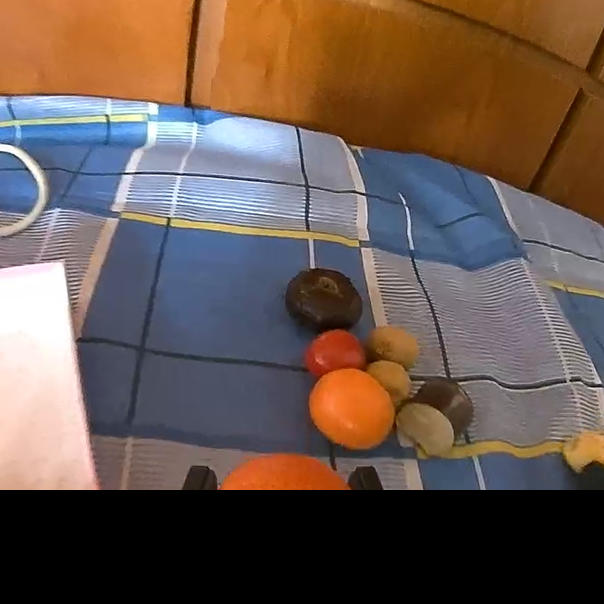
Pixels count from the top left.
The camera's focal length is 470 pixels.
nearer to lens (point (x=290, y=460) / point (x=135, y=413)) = point (x=290, y=460)
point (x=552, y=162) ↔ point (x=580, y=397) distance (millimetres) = 320
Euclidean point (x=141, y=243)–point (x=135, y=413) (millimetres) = 123
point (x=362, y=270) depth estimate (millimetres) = 312
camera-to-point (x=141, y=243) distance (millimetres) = 284
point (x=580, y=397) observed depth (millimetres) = 267
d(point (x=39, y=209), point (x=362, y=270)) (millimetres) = 222
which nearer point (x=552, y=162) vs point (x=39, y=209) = point (x=39, y=209)
